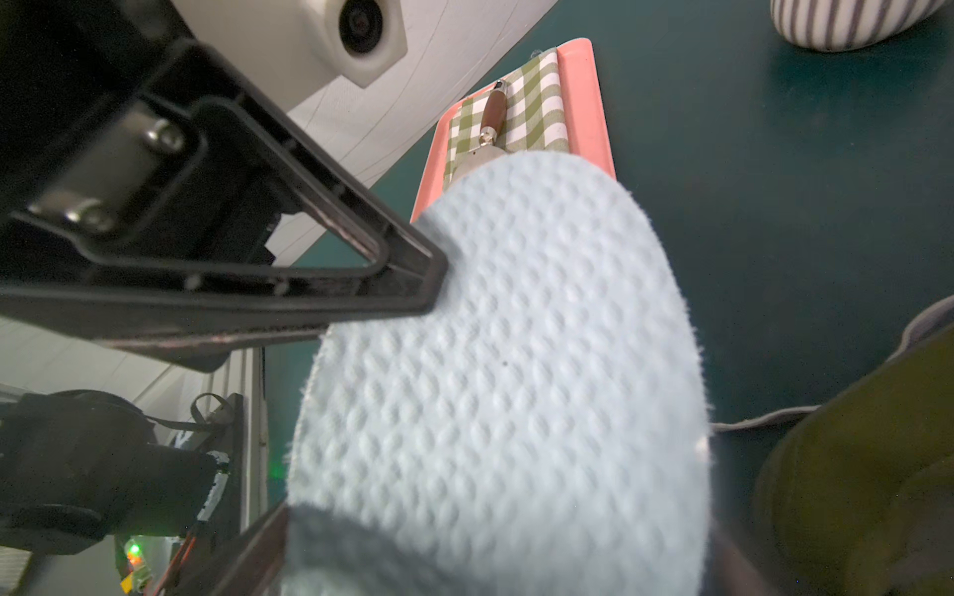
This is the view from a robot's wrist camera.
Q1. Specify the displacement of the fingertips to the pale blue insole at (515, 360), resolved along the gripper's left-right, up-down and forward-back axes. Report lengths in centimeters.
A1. 0.2 to the right, 4.8 up, 0.9 back

